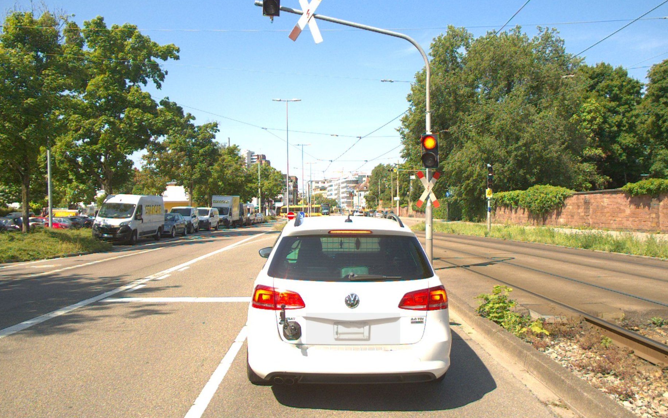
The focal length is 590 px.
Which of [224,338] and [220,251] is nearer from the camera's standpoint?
[224,338]

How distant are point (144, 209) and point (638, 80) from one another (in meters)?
70.4

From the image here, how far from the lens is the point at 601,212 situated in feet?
103

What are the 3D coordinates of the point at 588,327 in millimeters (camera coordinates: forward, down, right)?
(7206, 1383, 3109)

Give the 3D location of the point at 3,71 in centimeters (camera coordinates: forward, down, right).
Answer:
(2260, -497, -1259)

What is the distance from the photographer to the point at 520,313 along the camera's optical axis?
24.6ft

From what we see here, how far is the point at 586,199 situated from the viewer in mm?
32895

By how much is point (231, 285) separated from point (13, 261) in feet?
41.0

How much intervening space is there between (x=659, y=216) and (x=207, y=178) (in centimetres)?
3952

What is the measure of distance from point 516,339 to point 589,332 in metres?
1.26

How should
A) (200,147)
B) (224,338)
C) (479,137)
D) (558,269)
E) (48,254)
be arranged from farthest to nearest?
(200,147) > (479,137) > (48,254) > (558,269) > (224,338)

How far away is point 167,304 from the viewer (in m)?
9.57

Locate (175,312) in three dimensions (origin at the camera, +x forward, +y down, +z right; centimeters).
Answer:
(892, 148, -239)

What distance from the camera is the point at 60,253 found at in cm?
2261

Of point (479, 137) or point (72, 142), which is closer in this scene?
point (72, 142)

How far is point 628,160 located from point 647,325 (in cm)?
8025

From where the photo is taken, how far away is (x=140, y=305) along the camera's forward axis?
31.0ft

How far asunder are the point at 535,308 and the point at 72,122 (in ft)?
94.5

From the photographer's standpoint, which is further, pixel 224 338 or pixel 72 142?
pixel 72 142

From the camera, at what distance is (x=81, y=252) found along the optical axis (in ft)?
78.4

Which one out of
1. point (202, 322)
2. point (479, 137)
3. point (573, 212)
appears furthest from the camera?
point (479, 137)

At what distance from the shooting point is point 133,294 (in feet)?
35.9

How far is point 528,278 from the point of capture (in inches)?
459
